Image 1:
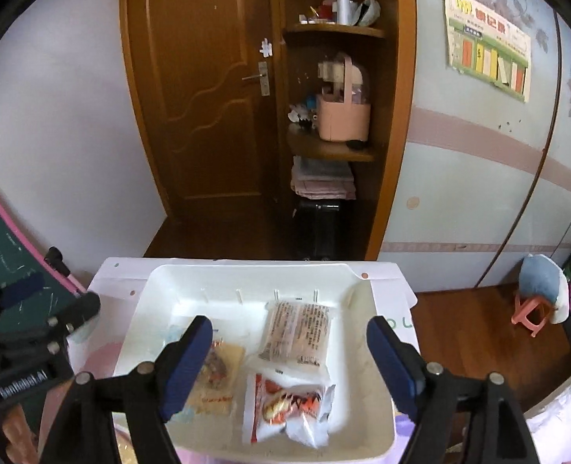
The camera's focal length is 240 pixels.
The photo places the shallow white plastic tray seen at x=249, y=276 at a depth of 33.4 centimeters.
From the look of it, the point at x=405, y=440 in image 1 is 18.8 centimeters from the camera.
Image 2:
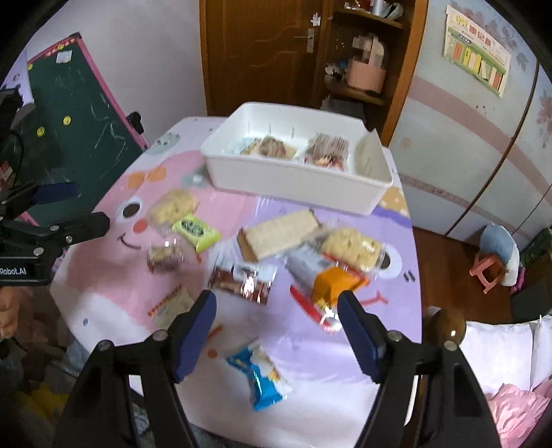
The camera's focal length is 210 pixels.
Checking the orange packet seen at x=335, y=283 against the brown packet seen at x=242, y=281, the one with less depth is the orange packet.
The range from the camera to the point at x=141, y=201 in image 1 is 131.4 centimeters.
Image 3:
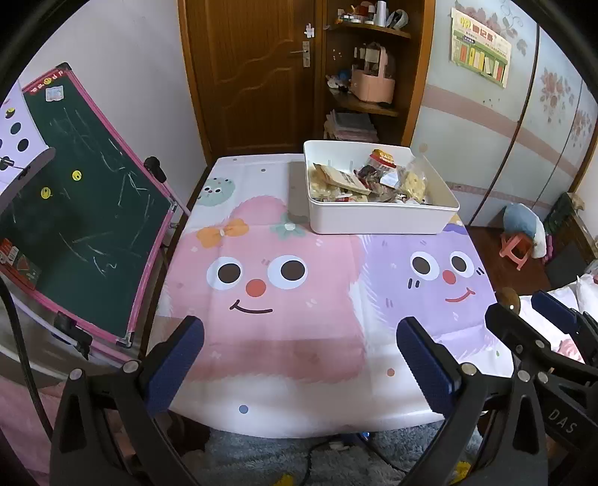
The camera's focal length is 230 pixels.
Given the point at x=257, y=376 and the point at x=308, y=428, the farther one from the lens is the point at x=257, y=376.
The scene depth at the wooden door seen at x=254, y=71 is 113.5 centimeters.
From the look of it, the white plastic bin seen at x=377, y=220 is 40.7 centimeters from the camera.
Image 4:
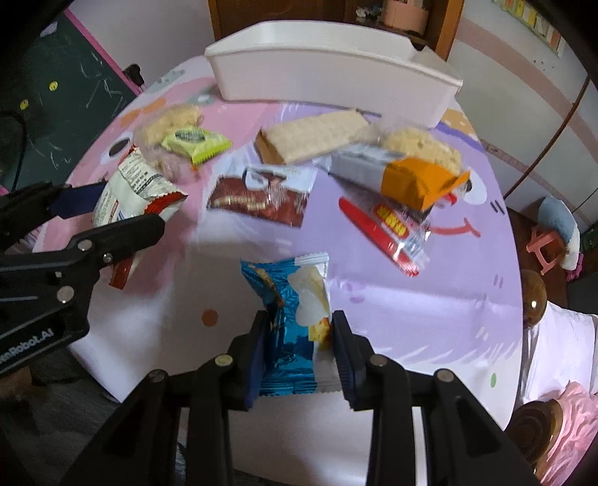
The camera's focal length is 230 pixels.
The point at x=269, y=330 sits 10.2 centimeters from the camera.
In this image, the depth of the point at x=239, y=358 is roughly 7.6 centimeters.
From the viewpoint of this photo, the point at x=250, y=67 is 19.5 centimeters away.
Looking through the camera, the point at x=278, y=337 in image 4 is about 9.6 centimeters away.
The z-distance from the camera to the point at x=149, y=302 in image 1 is 29.7 centimeters.
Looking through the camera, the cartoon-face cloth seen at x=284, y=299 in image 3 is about 36.4 centimeters away.
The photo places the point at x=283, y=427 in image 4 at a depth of 11.7 centimeters.
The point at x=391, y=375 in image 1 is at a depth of 7.3 centimeters.
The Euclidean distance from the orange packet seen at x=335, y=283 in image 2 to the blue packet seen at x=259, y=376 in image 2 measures 13.0 centimeters.
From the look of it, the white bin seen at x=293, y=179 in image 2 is 31.5 centimeters from the camera.
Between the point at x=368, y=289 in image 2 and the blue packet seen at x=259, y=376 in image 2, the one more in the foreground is the blue packet seen at x=259, y=376 in image 2.
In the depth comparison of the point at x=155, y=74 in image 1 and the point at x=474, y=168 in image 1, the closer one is the point at x=474, y=168 in image 1.
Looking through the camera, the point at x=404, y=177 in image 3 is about 47.0 centimeters away.
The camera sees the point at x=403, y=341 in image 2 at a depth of 6.6 centimeters.
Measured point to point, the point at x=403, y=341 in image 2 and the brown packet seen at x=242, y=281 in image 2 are 21.9 centimeters apart.
